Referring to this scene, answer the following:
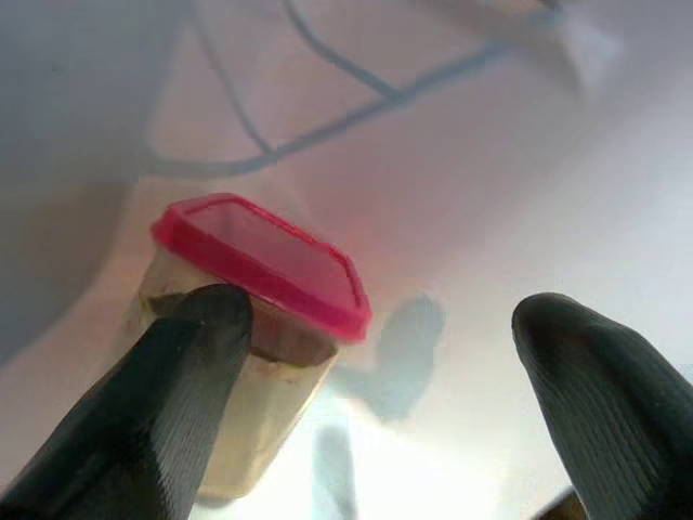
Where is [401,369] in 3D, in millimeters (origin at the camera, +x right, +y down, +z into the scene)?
(21, 44, 178)

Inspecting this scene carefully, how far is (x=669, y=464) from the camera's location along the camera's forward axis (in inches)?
2.24

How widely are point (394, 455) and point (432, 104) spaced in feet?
0.456

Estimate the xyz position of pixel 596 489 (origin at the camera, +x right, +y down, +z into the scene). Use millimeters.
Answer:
(39, 36, 70)

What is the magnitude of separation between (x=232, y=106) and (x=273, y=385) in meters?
0.109

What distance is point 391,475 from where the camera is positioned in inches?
7.03

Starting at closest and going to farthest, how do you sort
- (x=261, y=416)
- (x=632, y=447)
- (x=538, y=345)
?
(x=632, y=447) < (x=538, y=345) < (x=261, y=416)

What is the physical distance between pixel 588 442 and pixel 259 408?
76 millimetres

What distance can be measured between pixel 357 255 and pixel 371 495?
0.094 meters

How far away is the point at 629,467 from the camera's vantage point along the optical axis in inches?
2.43

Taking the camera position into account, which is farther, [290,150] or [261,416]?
[290,150]

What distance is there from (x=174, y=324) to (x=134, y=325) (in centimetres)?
4.3

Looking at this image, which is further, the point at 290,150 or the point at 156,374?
the point at 290,150

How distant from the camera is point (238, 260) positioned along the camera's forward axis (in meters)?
0.111

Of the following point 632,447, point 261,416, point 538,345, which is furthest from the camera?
point 261,416

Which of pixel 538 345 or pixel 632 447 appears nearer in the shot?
pixel 632 447

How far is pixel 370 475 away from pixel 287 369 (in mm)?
90

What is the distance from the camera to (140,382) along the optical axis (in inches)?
2.44

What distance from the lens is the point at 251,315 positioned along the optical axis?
9.6 centimetres

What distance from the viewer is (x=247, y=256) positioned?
0.115 meters

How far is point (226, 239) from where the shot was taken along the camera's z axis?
0.394ft

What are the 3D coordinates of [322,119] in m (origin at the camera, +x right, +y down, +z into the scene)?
(-0.010, -0.054, 0.167)

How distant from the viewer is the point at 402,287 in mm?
170
